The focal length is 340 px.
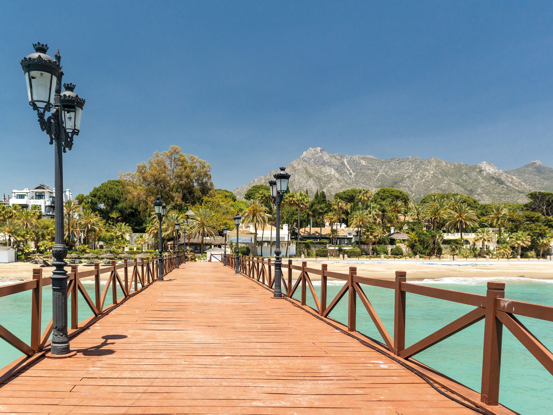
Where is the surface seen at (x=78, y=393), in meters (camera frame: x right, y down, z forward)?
(-1.89, 1.78, 3.35)

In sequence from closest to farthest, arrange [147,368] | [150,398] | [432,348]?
1. [150,398]
2. [147,368]
3. [432,348]

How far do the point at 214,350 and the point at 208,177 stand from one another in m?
49.3

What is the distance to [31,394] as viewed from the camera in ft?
10.8

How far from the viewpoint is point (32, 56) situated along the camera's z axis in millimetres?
4413

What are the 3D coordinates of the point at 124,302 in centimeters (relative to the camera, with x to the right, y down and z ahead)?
(-396, 247, 908)

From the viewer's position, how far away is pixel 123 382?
143 inches

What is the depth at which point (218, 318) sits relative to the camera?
717cm

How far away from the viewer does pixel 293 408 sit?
300cm

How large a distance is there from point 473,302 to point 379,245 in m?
54.7

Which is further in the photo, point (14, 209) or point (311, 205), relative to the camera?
point (311, 205)

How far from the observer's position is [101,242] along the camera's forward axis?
178 ft

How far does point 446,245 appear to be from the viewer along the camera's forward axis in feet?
183

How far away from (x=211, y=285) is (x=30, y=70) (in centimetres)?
1014

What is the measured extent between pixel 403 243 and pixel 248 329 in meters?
52.7

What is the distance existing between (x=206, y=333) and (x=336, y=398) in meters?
3.14

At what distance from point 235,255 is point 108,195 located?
147ft

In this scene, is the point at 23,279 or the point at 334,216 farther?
the point at 334,216

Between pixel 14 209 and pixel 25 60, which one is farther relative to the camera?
pixel 14 209

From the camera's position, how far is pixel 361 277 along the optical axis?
5528mm

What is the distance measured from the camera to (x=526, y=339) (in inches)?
96.0

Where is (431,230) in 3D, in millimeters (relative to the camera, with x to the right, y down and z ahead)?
(24233, 3645, 53121)

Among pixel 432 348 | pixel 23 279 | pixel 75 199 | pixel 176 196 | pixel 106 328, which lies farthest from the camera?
pixel 75 199
